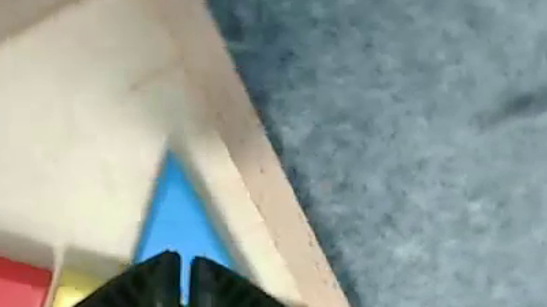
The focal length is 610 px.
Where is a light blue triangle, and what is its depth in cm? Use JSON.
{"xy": [180, 227], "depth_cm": 15.0}
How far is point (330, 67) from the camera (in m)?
0.149
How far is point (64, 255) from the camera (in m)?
0.150
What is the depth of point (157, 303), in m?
0.112
